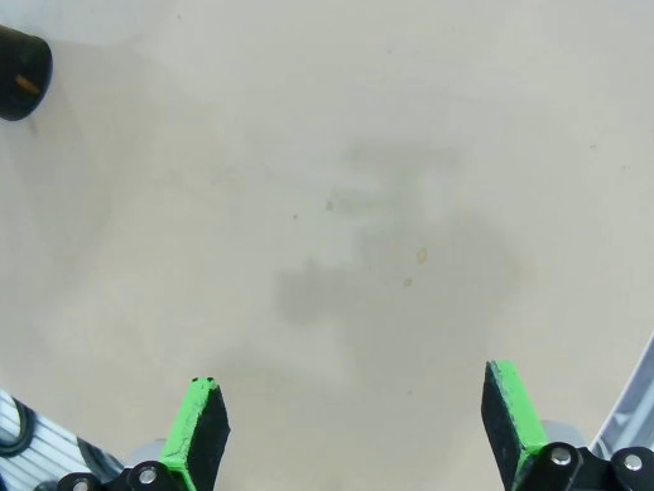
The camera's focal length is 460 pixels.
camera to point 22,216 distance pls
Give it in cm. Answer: 34.8 cm
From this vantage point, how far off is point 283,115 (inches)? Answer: 12.8 in
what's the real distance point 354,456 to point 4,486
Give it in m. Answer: 0.642 m
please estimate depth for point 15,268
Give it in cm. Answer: 35.5 cm
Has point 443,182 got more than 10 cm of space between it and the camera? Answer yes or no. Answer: yes
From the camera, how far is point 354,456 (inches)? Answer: 14.1 in
